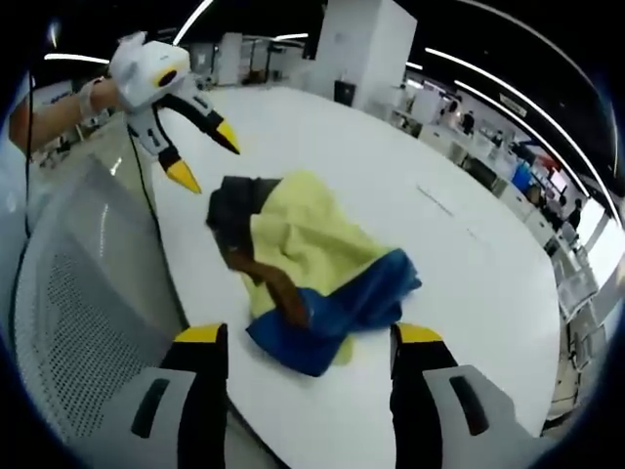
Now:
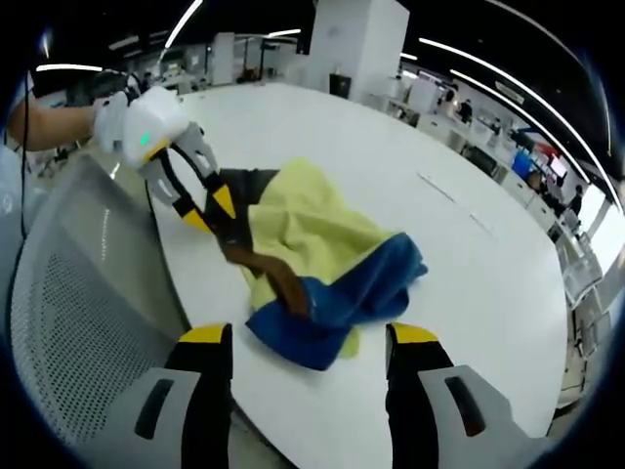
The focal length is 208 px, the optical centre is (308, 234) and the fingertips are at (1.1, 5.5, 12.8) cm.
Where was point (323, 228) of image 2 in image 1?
[323, 240]
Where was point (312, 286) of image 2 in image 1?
[310, 297]
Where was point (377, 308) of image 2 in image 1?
[371, 319]
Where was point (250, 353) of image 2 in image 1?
[249, 358]
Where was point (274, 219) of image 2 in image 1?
[276, 229]
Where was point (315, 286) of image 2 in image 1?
[313, 297]
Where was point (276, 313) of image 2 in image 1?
[275, 321]
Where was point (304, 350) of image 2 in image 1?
[301, 357]
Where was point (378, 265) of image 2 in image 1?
[374, 278]
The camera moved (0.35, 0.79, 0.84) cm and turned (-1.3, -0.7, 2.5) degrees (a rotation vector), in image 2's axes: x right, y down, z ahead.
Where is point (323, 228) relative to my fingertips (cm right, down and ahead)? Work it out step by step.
In image 1: (323, 240)
Lens distortion: small
Corrected for the turn = (323, 240) rotated by (1.3, 0.7, -2.5) degrees = (326, 235)
Shift in y = 235 - 228 = 7 px, too small to triangulate
Estimated depth ≈ 23.4 cm
Right of the camera = (x - centre x) * depth / focal length = (323 - 308) * 23.4 / 208 = 1.7 cm
Down from the camera = (y - centre y) * depth / focal length = (228 - 234) * 23.4 / 208 = -0.7 cm
Offset = (right, down, depth) - fingertips = (1.7, -0.7, 23.4) - (1.1, 5.5, 12.8) = (0.6, -6.2, 10.6) cm
Between the fingers? no
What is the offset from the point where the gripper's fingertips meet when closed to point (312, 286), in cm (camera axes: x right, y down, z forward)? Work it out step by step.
In image 1: (310, 297)
Lens distortion: small
Corrected for the turn = (310, 297) rotated by (1.3, 0.7, -2.5) degrees = (315, 292)
Shift in y = 292 - 286 = 6 px, too small to triangulate
Estimated depth ≈ 18.6 cm
Right of the camera ≈ 0.3 cm
Down from the camera ≈ 4.8 cm
Offset = (right, down, depth) - fingertips = (0.3, 4.8, 18.6) - (1.1, 5.5, 12.8) = (-0.8, -0.7, 5.8) cm
Between the fingers? no
